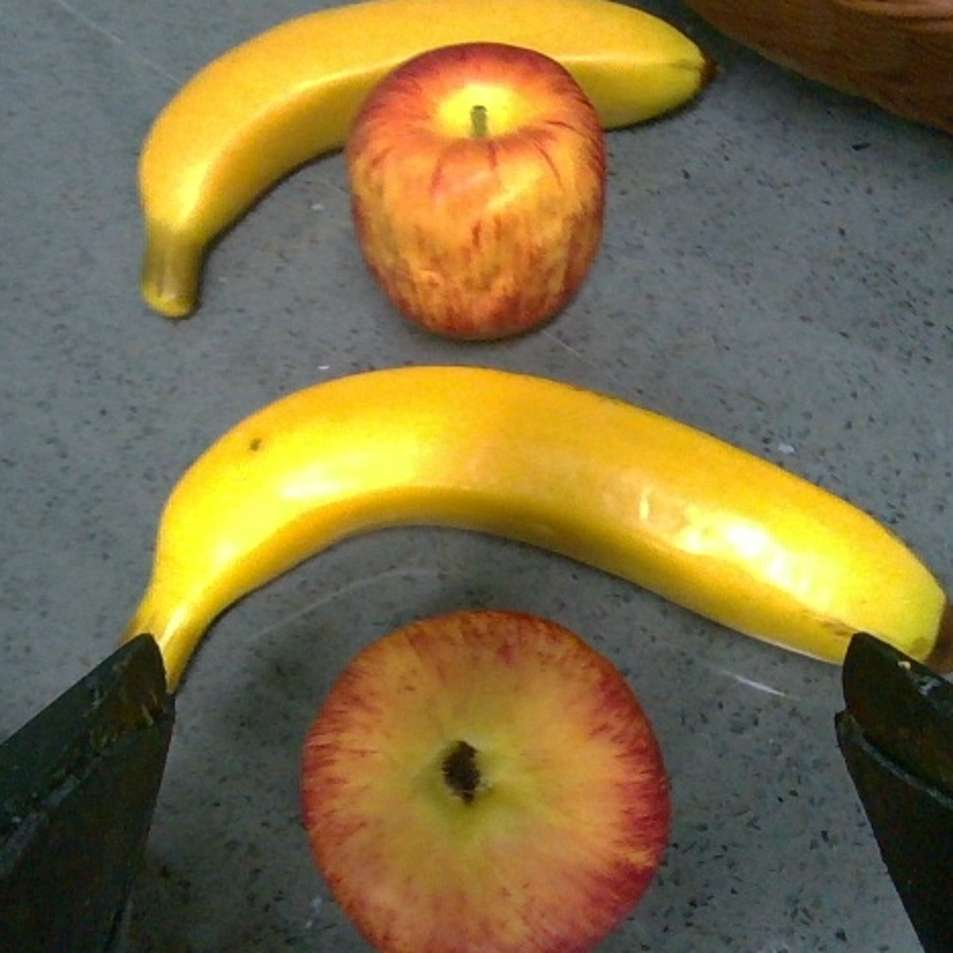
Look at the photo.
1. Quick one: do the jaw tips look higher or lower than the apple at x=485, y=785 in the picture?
In the picture, the jaw tips appear higher than the apple at x=485, y=785.
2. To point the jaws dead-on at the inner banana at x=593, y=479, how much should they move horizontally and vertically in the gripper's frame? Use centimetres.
Go 3.1 centimetres to the right and 2.2 centimetres down.
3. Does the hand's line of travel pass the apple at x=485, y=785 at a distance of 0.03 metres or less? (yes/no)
No
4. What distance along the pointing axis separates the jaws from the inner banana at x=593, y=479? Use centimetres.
Around 8.0 centimetres to go.
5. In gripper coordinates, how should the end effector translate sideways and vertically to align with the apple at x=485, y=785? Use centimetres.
The sideways and vertical offset from the gripper's axis to the apple at x=485, y=785 is 0.3 centimetres to the right and 4.4 centimetres down.
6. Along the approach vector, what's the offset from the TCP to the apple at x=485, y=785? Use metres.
That'd be 0.015 metres.
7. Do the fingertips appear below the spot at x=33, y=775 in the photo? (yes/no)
No.
